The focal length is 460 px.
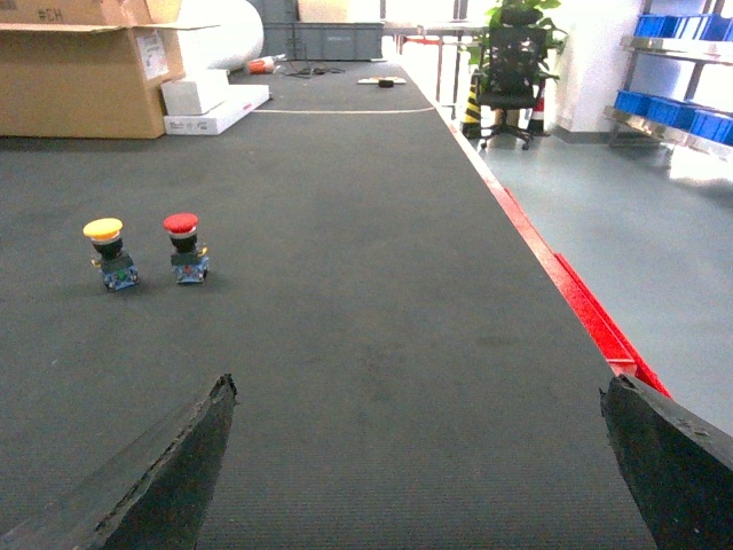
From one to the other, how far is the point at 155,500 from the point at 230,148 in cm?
111.6

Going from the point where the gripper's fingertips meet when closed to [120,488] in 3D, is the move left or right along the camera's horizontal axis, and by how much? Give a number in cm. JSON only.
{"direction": "left", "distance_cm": 4.6}

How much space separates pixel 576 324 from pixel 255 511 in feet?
1.195

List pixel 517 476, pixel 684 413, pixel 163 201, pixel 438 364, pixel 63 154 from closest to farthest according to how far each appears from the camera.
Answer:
1. pixel 684 413
2. pixel 517 476
3. pixel 438 364
4. pixel 163 201
5. pixel 63 154

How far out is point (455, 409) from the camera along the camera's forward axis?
389mm

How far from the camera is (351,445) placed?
14.05 inches

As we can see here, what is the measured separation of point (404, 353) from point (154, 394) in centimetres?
22.8

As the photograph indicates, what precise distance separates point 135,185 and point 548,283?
0.751 metres

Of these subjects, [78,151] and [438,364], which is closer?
[438,364]

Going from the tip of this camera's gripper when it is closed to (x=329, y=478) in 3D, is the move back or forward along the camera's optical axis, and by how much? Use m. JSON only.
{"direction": "forward", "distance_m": 0.232}

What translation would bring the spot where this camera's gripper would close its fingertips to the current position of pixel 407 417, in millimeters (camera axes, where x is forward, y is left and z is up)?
(279, -18, -87)

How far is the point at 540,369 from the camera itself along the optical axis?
1.413 feet

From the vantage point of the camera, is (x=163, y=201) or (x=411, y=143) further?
(x=411, y=143)

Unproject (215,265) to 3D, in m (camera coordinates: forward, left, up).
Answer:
(0.595, 0.205, 0.025)

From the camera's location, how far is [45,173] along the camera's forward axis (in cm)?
91.2

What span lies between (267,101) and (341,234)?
3.727 ft

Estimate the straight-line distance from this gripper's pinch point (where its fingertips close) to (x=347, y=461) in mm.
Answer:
269

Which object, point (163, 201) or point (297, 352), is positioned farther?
point (163, 201)

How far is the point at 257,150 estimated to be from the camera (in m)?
1.067

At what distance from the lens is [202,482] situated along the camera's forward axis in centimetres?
8.6

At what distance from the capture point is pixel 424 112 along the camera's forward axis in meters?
1.444

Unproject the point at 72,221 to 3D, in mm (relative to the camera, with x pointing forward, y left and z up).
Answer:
(713, 470, 98)

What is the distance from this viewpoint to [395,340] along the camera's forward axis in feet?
1.530

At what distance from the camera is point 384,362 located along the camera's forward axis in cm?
43.8

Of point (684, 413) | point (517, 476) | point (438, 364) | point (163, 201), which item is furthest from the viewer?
point (163, 201)

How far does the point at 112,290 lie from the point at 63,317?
0.059m

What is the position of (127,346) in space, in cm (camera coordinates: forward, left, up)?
(45.2, 24.3, -6.1)
